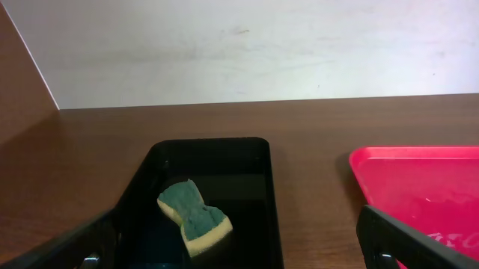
<question>need to line the fingers up with the tray seen at (418, 180), which way, left or right?</question>
<answer>right</answer>
<question>How far does the TCP still need to travel forward to reach the level of the tray seen at (418, 180)?</question>
<answer>20.8 centimetres</answer>
